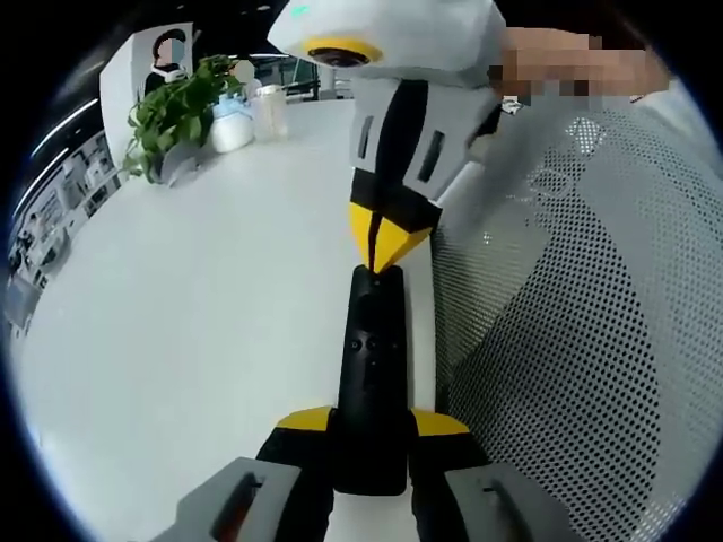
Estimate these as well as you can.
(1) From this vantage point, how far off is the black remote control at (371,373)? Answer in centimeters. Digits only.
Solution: 12.1
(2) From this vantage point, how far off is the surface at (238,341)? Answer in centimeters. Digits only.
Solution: 14.6
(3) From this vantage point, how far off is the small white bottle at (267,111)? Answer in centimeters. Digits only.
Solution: 36.5
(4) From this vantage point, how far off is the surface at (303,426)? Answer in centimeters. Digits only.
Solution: 8.4
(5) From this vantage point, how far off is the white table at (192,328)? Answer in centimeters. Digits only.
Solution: 14.9
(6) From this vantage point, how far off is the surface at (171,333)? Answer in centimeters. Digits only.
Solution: 14.3
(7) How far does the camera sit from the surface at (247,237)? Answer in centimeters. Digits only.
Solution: 21.6
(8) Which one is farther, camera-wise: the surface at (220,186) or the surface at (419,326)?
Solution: surface at (220,186)
